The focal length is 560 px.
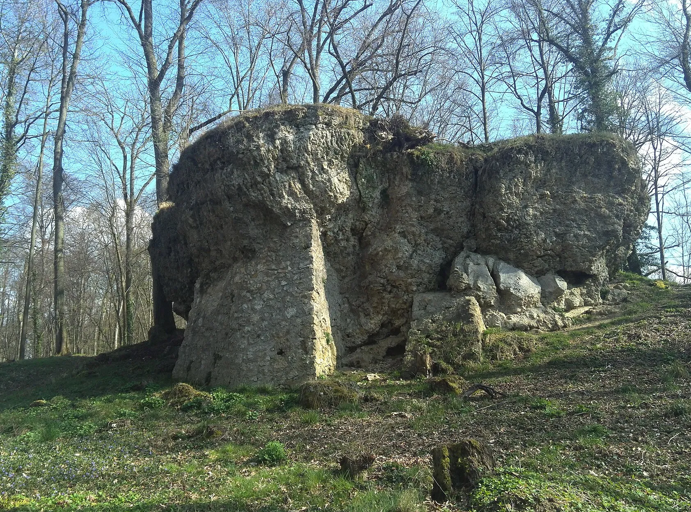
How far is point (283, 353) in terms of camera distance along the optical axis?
37.1ft

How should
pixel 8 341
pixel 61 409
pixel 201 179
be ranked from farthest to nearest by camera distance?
pixel 8 341 → pixel 201 179 → pixel 61 409

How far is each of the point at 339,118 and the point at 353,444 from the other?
7.98 metres

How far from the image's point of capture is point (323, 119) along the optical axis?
1279 cm

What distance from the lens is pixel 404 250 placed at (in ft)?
43.1

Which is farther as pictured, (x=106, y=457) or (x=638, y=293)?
(x=638, y=293)

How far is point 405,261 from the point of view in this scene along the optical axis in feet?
43.0

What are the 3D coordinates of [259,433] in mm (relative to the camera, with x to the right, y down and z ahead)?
(-1286, 2644, 8378)

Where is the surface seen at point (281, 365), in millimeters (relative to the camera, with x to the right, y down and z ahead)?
(-1282, 2177, 11194)

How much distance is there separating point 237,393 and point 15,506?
5.05 m

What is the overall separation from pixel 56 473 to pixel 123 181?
799 inches

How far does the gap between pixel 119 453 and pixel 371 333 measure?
663cm

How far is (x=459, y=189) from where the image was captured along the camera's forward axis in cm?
1370

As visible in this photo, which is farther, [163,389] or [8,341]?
[8,341]

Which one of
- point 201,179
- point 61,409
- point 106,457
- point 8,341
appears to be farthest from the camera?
point 8,341

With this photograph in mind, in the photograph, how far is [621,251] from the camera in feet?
47.4

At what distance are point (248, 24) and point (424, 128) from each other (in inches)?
504

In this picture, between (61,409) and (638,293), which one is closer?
(61,409)

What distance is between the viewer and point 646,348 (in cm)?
1096

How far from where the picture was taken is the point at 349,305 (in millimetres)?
13198

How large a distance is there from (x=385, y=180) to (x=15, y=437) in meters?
9.08

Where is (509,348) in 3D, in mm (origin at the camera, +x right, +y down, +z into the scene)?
(3331, 1861, 11390)

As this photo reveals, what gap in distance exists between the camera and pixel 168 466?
7.13 m
